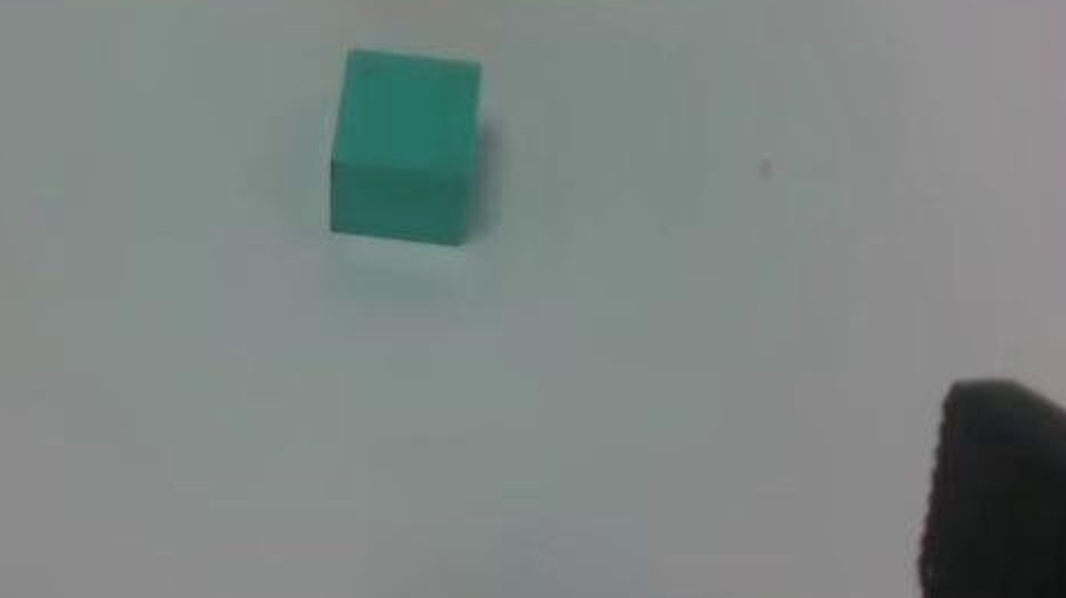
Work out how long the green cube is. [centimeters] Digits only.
5.5

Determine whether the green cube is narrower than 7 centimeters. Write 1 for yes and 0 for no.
1

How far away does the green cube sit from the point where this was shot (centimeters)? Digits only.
38.5

